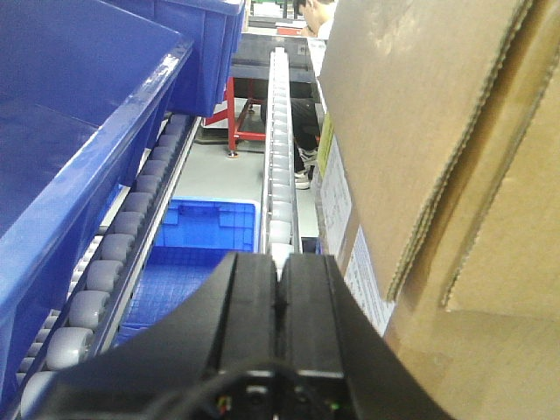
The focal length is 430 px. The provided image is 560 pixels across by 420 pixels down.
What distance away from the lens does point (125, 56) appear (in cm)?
54.0

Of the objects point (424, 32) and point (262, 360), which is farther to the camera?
point (424, 32)

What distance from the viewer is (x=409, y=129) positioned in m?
0.187

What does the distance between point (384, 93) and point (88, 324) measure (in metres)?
0.271

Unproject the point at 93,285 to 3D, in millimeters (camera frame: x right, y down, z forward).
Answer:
(-148, 79, 363)

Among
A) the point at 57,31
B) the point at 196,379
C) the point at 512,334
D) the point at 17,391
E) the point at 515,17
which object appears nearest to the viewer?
the point at 196,379

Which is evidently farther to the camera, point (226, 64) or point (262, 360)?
point (226, 64)

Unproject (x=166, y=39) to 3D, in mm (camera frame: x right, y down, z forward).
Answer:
(-126, -185, 530)

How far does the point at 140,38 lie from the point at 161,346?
52.5 cm

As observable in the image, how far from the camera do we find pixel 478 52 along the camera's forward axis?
0.147 m

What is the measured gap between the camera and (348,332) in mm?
83

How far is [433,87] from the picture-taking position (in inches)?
6.85

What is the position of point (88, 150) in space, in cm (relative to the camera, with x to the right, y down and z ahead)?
(-10.7, -2.4, 25.7)

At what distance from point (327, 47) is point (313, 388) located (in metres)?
0.391

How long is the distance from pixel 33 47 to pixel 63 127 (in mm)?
106

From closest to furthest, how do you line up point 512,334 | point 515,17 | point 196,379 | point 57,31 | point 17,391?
point 196,379, point 515,17, point 512,334, point 17,391, point 57,31

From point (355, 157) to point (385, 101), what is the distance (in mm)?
42

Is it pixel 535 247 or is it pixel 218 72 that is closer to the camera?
pixel 535 247

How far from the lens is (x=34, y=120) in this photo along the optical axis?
1.742 ft

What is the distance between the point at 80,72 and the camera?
54.7 centimetres

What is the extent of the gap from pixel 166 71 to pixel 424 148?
1.020 feet

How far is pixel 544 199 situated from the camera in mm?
144

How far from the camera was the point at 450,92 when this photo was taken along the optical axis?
0.160 metres
